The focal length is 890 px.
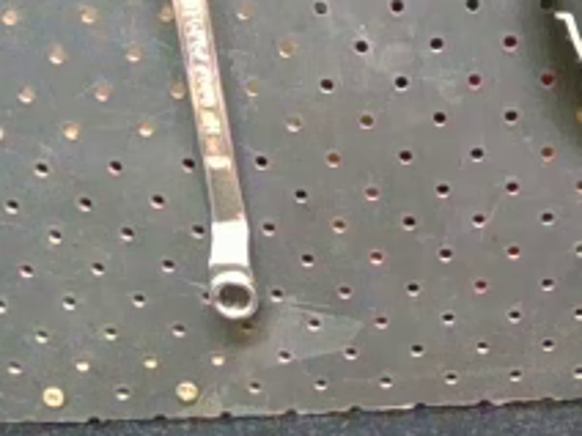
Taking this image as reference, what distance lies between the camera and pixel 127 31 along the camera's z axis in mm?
326

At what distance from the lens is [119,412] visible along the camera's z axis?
0.373m

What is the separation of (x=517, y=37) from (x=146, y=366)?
189mm

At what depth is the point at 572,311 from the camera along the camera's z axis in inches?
13.07

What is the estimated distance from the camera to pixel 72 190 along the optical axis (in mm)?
347

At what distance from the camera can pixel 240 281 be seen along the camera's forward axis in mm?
336

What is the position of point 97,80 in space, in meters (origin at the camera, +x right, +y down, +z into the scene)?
(-0.063, -0.046, 0.333)

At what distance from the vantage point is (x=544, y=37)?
30.4 cm

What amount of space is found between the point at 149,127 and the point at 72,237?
52 millimetres

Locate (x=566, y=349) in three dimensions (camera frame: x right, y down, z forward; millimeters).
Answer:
(109, 52, 337)

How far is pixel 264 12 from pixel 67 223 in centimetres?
10.7

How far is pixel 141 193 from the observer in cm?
34.3

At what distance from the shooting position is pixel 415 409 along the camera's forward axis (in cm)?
35.4

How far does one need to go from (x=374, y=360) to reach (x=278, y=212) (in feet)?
0.228

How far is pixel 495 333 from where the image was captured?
34.0cm

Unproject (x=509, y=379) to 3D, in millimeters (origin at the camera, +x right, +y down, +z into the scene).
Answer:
(87, 65, 345)

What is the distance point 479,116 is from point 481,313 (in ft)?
0.253

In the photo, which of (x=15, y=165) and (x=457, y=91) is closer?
(x=457, y=91)

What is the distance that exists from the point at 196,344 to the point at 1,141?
99mm
